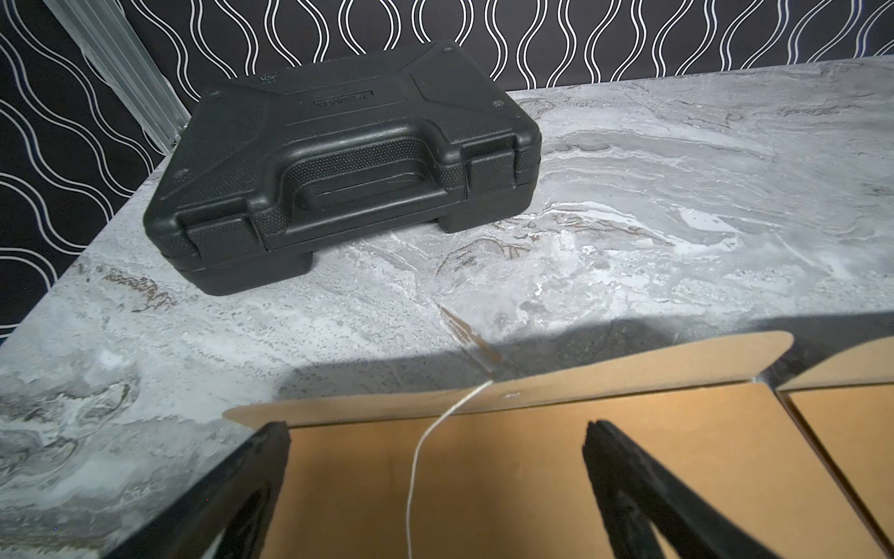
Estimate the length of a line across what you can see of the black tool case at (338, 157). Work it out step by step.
Actual size ≈ 21.6 cm
Opposite edges: (146, 209), (520, 109)
Apparent size = √((520 - 146)² + (209 - 109)²) = 387 px
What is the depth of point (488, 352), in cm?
16.9
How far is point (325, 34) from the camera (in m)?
0.360
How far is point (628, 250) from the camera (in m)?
0.205
